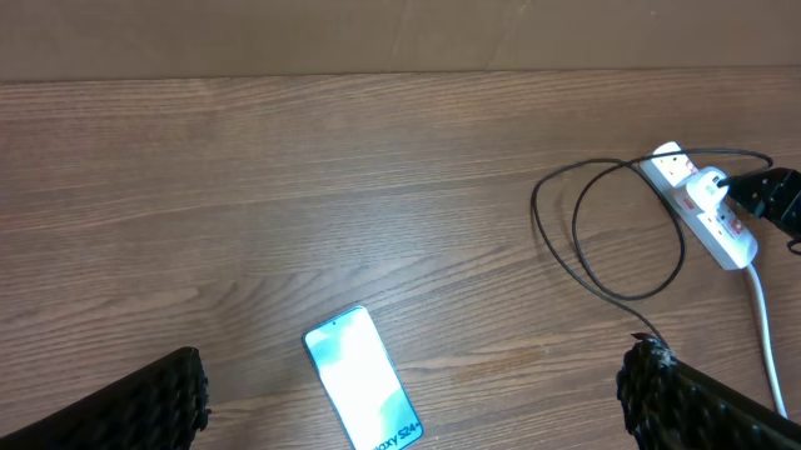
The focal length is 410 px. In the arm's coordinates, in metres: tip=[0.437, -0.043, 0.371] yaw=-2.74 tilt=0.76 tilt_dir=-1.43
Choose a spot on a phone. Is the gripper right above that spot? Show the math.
Phone: at (346, 349)
Going straight down, the gripper lands at: (318, 345)
Offset right in the image ≈ 0.031 m
Offset up in the image ≈ -0.004 m
Image right, in the arm's axes = (cos(yaw), sin(yaw)) = (cos(-2.74), sin(-2.74)) = (-0.920, -0.391)
Image up, in the arm's axes = (-sin(yaw), cos(yaw)) = (0.391, -0.920)
Move = offset right × image right + offset up × image up = 0.031 × (-0.920, -0.391) + (-0.004) × (0.391, -0.920) = (-0.030, -0.008) m
Target = tip + move = (0.437, -0.043) + (-0.030, -0.008) = (0.407, -0.051) m
Length of the move = √((-0.030)² + (-0.008)²) = 0.031 m
Lined up (within 0.02 m)? 0.031 ≥ 0.02, so no
